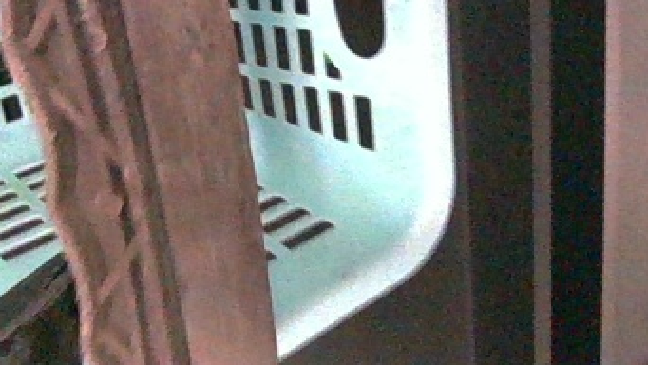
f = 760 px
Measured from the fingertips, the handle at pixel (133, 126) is 40 millimetres away.
